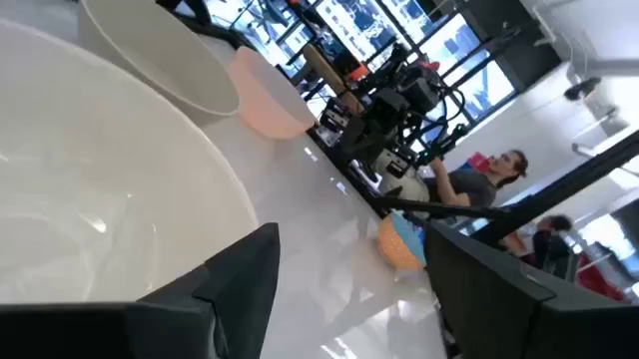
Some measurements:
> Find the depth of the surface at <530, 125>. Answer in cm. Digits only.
367.5
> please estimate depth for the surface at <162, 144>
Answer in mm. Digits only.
204
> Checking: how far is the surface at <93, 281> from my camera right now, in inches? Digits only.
7.2
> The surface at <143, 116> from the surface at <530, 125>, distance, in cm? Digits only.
432.4
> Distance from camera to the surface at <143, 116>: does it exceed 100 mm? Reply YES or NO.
YES
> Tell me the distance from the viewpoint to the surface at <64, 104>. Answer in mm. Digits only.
172
